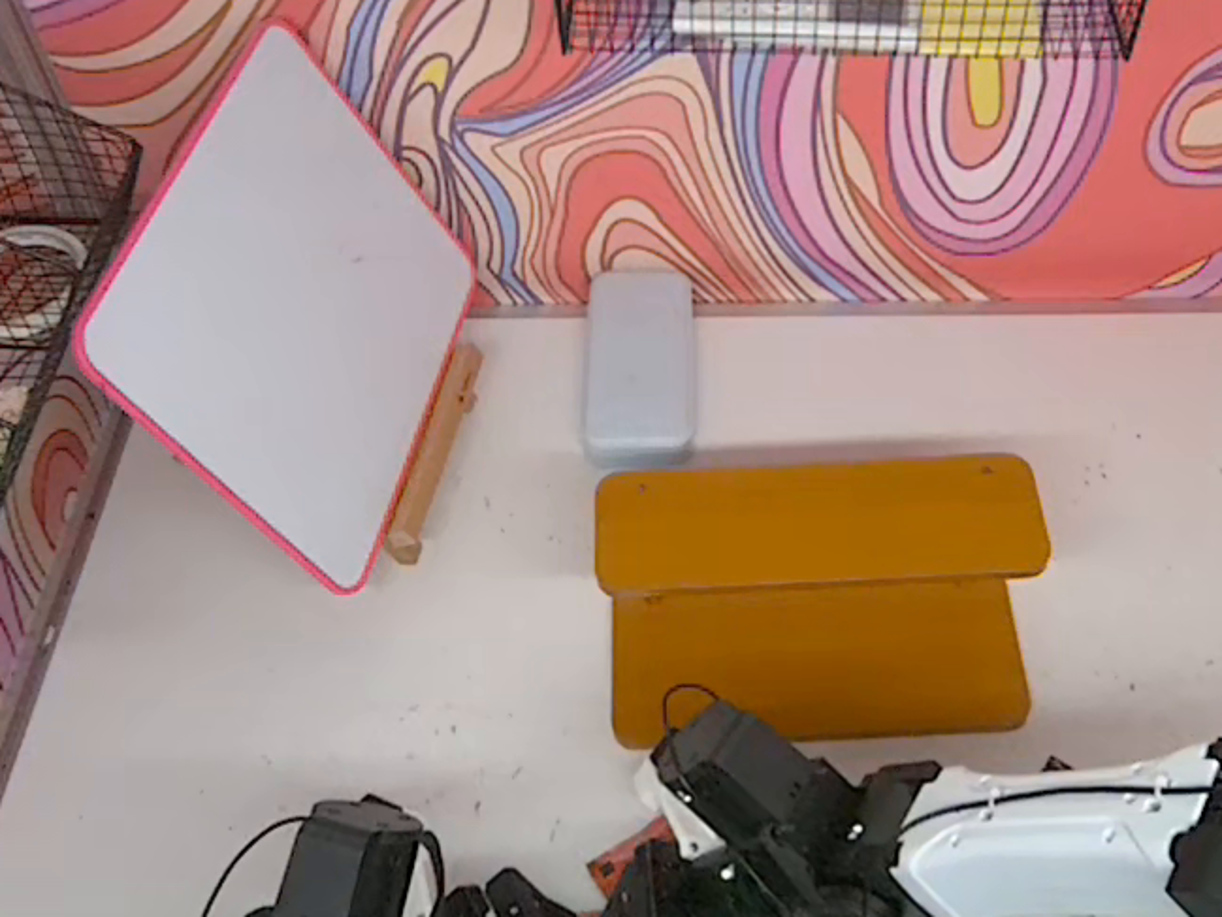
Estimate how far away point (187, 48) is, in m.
1.06
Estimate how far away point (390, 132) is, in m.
1.12
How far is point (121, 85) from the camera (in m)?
1.07
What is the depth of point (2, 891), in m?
0.93
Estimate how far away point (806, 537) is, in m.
0.90
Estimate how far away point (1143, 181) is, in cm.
116.3
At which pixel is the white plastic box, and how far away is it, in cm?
(639, 321), 119.5 cm
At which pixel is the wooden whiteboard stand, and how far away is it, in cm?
(458, 398), 109.0 cm
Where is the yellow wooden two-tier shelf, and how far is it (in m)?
(838, 599), 1.027 m
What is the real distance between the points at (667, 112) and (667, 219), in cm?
10.7
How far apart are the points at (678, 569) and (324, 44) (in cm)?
51.0
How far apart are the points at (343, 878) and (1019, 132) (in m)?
0.79
